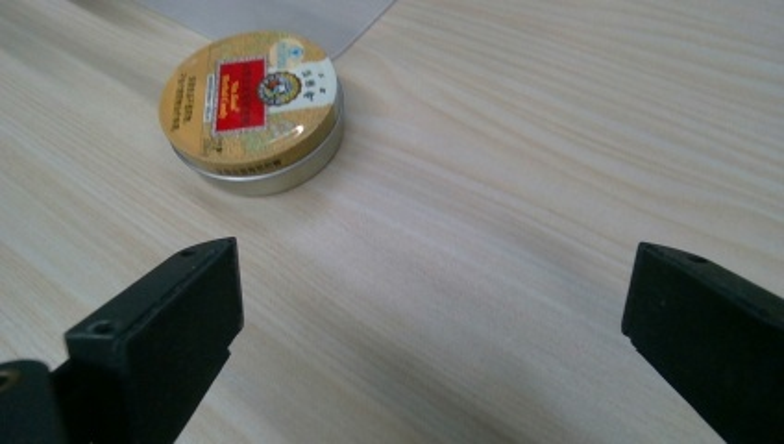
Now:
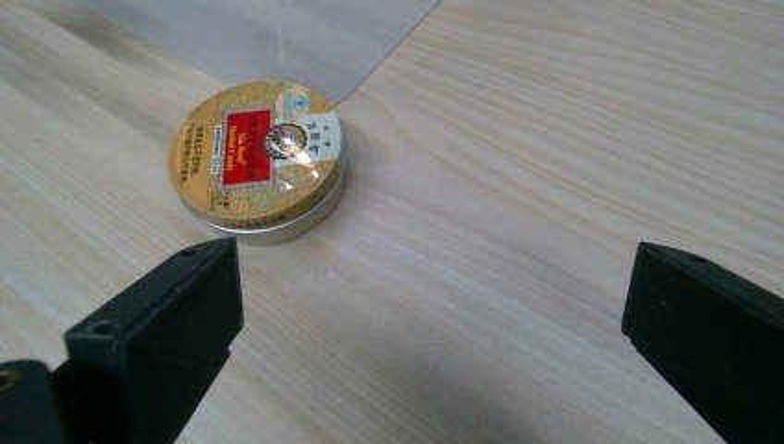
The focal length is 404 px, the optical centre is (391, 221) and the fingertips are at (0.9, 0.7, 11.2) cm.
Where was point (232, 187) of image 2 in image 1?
[225, 133]
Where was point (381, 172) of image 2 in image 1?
[379, 125]
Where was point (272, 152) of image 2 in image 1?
[266, 99]
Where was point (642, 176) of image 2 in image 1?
[647, 124]
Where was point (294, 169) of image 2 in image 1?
[289, 114]
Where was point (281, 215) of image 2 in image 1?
[277, 160]
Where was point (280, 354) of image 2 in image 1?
[277, 302]
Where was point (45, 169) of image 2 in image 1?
[35, 127]
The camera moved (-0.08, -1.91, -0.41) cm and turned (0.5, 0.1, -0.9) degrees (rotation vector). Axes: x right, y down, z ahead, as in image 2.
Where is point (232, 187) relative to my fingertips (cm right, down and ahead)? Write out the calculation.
In image 1: (225, 133)
Lens distortion: small
With the camera's turn undone = (225, 133) rotated by (-0.5, -0.1, 0.9) degrees = (226, 134)
Shift in y = 134 - 187 = -53 px
Pixels from centre = 134 - 221 = -87 px
Depth = (focal length · move down - pixels from centre · move ahead) / shift = (404 · (-1.91) - (-87) · (-0.41)) / (-53) = (-771.64 - 35.67) / (-53) = -807.31 / (-53) = 15.2 cm
Right of the camera = (x - centre x) · depth / focal length = (232 - 391) · 15.2 / 404 = -6.0 cm
Down from the camera = (y - centre y) · depth / focal length = (187 - 221) · 15.2 / 404 = -1.3 cm
From the fingertips = (right, down, depth) - fingertips = (-6.0, -1.3, 15.2) - (0.9, 0.7, 11.2) = (-6.9, -2.0, 4.0) cm
Is that point where the fingertips would close? no
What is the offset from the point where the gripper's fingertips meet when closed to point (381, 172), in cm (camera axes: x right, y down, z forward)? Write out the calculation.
In image 1: (379, 125)
Lens distortion: small
With the camera's turn undone = (379, 125) rotated by (-0.5, -0.1, 0.9) degrees = (380, 129)
Shift in y = 129 - 172 = -43 px
Pixels from centre = 129 - 221 = -92 px
Depth = (focal length · move down - pixels from centre · move ahead) / shift = (404 · (-1.91) - (-92) · (-0.41)) / (-43) = (-771.64 - 37.72) / (-43) = -809.36 / (-43) = 18.8 cm
Right of the camera = (x - centre x) · depth / focal length = (381 - 391) · 18.8 / 404 = -0.5 cm
Down from the camera = (y - centre y) · depth / focal length = (172 - 221) · 18.8 / 404 = -2.3 cm
From the fingertips = (right, down, depth) - fingertips = (-0.5, -2.3, 18.8) - (0.9, 0.7, 11.2) = (-1.4, -3.0, 7.6) cm
Is that point where the fingertips would close? no
